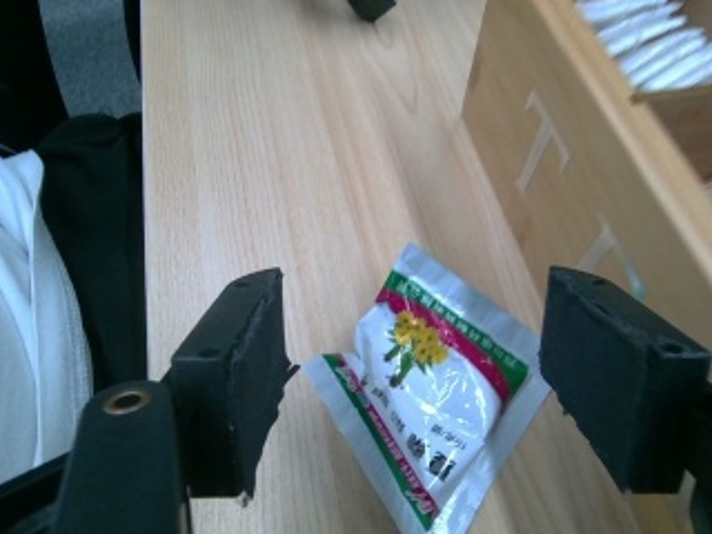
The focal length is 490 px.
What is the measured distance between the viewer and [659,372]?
2.59 inches

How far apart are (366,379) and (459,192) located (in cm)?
9.2

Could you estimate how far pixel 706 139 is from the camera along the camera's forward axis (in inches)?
5.67

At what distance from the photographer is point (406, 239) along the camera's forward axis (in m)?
0.195

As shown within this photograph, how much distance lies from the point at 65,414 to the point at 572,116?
0.654 ft

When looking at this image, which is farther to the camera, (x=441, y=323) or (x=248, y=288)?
(x=441, y=323)

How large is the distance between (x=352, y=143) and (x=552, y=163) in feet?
0.309

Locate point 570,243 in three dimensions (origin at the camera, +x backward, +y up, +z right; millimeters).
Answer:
(-155, 8, 70)

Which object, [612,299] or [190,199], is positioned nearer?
[612,299]

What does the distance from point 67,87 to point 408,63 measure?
1100 mm

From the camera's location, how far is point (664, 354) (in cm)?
6.5

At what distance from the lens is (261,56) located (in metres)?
0.251

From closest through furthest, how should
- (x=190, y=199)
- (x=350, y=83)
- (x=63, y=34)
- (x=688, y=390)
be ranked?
(x=688, y=390) < (x=190, y=199) < (x=350, y=83) < (x=63, y=34)

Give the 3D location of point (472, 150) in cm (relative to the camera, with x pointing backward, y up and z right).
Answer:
(-21.7, 5.3, 5.3)

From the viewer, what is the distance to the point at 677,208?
10.9 cm

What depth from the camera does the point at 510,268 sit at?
0.187 meters

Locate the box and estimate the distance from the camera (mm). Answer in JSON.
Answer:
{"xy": [572, 145], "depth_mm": 143}

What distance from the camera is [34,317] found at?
0.608 feet
